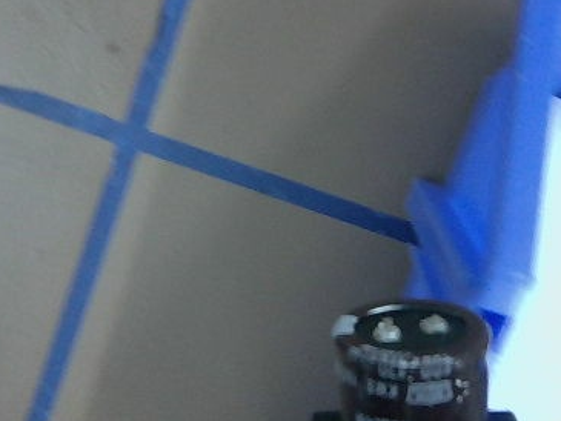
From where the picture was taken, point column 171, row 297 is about 33.1 cm away.
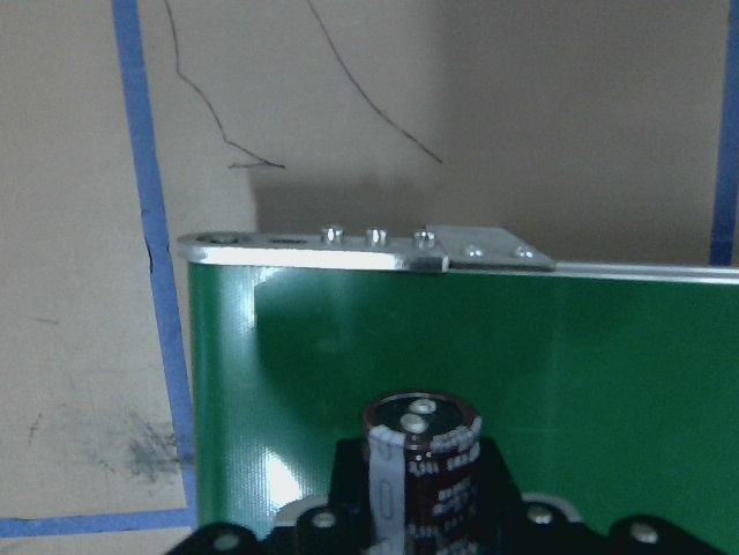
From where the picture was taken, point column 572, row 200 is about 22.7 cm away.
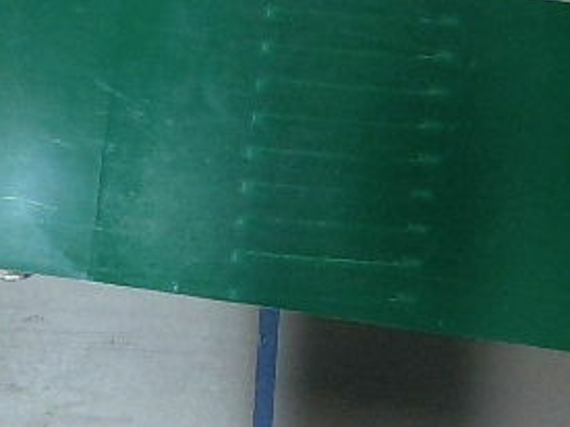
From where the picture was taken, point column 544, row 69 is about 41.2 cm away.
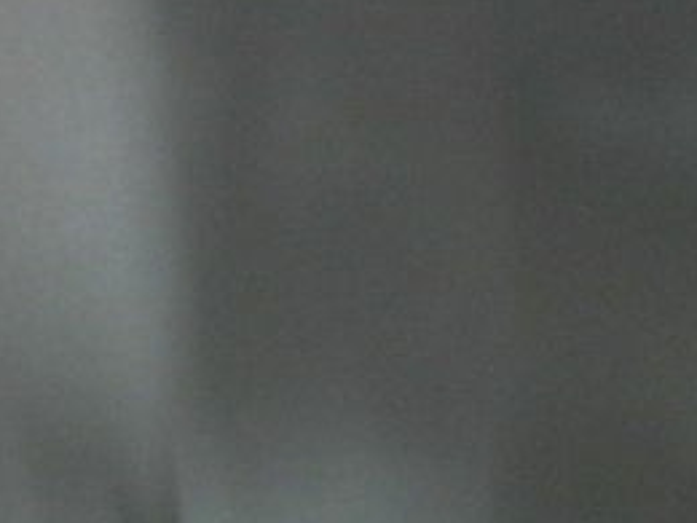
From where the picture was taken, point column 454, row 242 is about 16.7 cm away.
